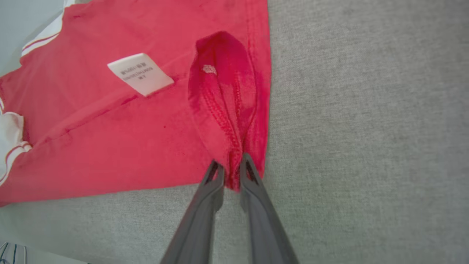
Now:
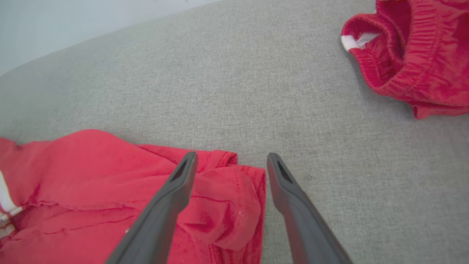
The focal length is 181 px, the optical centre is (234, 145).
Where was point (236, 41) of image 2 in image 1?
out of view
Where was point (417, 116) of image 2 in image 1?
out of view
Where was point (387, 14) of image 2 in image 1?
out of view
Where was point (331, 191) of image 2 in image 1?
[379, 18]
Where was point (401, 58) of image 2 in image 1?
out of view
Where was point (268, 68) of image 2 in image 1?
out of view
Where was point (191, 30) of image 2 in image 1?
out of view
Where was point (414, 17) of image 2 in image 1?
out of view
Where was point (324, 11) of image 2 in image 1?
out of view
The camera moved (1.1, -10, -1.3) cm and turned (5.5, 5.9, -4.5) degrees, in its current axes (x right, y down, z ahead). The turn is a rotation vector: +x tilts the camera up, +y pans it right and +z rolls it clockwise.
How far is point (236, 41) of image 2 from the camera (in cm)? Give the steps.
In image 1: out of view, so can't triangulate
Depth: about 22.7 cm
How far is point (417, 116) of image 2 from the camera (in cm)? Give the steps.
In image 1: out of view, so can't triangulate
Depth: about 14.0 cm
